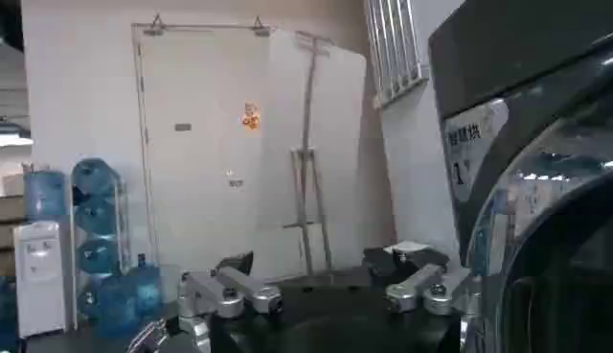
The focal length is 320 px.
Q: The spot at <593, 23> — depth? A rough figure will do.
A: 289 millimetres.
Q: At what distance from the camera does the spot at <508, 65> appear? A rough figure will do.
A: 368 millimetres.
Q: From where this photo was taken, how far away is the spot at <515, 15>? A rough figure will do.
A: 354 millimetres.
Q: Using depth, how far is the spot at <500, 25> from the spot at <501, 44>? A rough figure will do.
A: 22 millimetres.
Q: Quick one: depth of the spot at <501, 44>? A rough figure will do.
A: 374 millimetres.
